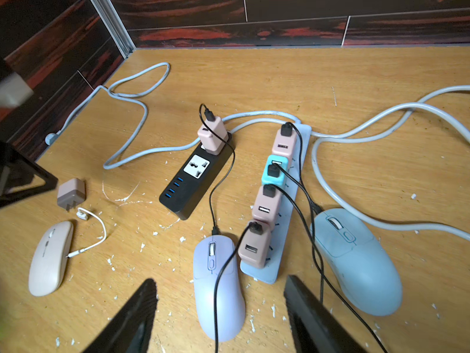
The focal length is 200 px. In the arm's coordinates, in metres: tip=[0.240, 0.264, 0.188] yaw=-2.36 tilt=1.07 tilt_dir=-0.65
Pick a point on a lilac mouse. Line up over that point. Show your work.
Lilac mouse: pixel (218, 305)
Spot straight below the gripper: (256, 305)
Error right in the picture: about -0.040 m
Error up in the picture: about -0.002 m
Picture right, in the arm's axes = (cos(yaw), sin(yaw)) = (cos(-2.36), sin(-2.36)) = (-0.710, -0.704)
Picture up, in the arm's axes = (-sin(yaw), cos(yaw)) = (0.704, -0.710)
Move = error right * picture right + error up * picture up = -0.040 * (-0.710, -0.704) + (-0.002) * (0.704, -0.710) = (0.027, 0.030) m
New position = tip + move = (0.240, 0.264) + (0.027, 0.030) = (0.267, 0.294) m
Distance to move = sqrt(0.027^2 + 0.030^2) = 0.040 m
Already lined up (within 0.02 m)? 0.040 >= 0.02, so no
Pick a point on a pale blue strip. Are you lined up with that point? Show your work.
Pale blue strip: pixel (263, 274)
Spot straight below the gripper: (256, 305)
Error right in the picture: about 0.013 m
Error up in the picture: about 0.028 m
Picture right, in the arm's axes = (cos(yaw), sin(yaw)) = (cos(-2.36), sin(-2.36)) = (-0.710, -0.704)
Picture up, in the arm's axes = (-sin(yaw), cos(yaw)) = (0.704, -0.710)
Move = error right * picture right + error up * picture up = 0.013 * (-0.710, -0.704) + 0.028 * (0.704, -0.710) = (0.010, -0.029) m
New position = tip + move = (0.240, 0.264) + (0.010, -0.029) = (0.250, 0.235) m
Distance to move = sqrt(0.010^2 + (-0.029)^2) = 0.031 m
Lined up (within 0.02 m)? 0.031 >= 0.02, so no
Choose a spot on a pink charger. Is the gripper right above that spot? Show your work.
Pink charger: pixel (71, 193)
Spot straight below the gripper: (256, 305)
Error right in the picture: about -0.325 m
Error up in the picture: about 0.168 m
Picture right, in the arm's axes = (cos(yaw), sin(yaw)) = (cos(-2.36), sin(-2.36)) = (-0.710, -0.704)
Picture up, in the arm's axes = (-sin(yaw), cos(yaw)) = (0.704, -0.710)
Move = error right * picture right + error up * picture up = -0.325 * (-0.710, -0.704) + 0.168 * (0.704, -0.710) = (0.349, 0.110) m
New position = tip + move = (0.240, 0.264) + (0.349, 0.110) = (0.589, 0.374) m
Distance to move = sqrt(0.349^2 + 0.110^2) = 0.366 m
Lined up (within 0.02 m)? 0.366 >= 0.02, so no
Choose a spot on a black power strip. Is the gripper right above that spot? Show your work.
Black power strip: pixel (177, 207)
Spot straight below the gripper: (256, 305)
Error right in the picture: about -0.102 m
Error up in the picture: about 0.116 m
Picture right, in the arm's axes = (cos(yaw), sin(yaw)) = (cos(-2.36), sin(-2.36)) = (-0.710, -0.704)
Picture up, in the arm's axes = (-sin(yaw), cos(yaw)) = (0.704, -0.710)
Move = error right * picture right + error up * picture up = -0.102 * (-0.710, -0.704) + 0.116 * (0.704, -0.710) = (0.154, -0.011) m
New position = tip + move = (0.240, 0.264) + (0.154, -0.011) = (0.394, 0.253) m
Distance to move = sqrt(0.154^2 + (-0.011)^2) = 0.154 m
Lined up (within 0.02 m)? 0.154 >= 0.02, so no
